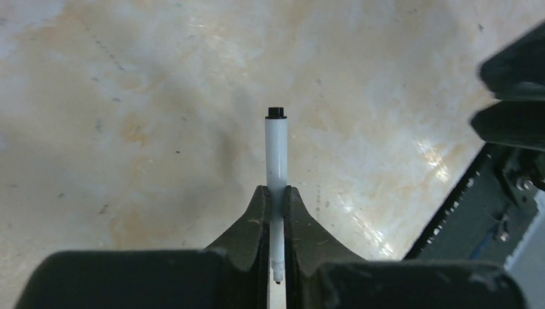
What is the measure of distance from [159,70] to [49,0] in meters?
0.05

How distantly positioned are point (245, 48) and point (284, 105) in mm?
38

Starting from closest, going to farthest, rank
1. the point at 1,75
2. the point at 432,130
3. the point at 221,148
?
the point at 1,75, the point at 221,148, the point at 432,130

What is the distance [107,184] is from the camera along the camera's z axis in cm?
14.8

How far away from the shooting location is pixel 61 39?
0.432 ft

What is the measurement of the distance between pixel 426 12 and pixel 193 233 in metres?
0.21

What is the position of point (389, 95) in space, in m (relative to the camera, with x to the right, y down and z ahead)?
(0.080, -0.040, 0.216)

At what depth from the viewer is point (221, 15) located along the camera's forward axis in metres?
0.16

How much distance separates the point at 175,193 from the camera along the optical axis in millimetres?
163

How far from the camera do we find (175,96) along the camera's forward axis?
155 millimetres

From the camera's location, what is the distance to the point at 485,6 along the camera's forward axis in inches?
9.68

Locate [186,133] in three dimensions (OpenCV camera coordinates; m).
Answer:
(-0.043, -0.010, 0.160)

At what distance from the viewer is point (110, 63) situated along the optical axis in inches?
5.55

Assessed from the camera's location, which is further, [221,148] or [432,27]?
[432,27]

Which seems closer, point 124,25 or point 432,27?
point 124,25

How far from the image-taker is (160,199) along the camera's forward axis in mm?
160

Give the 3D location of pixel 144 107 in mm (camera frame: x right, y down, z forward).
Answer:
(-60, -22, 150)

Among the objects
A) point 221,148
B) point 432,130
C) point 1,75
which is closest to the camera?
point 1,75

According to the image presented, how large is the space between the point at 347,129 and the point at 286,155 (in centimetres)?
7.5

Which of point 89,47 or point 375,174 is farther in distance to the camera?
point 375,174

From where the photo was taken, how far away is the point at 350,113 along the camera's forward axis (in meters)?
0.20

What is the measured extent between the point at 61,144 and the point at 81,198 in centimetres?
2.5

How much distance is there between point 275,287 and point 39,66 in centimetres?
12.6
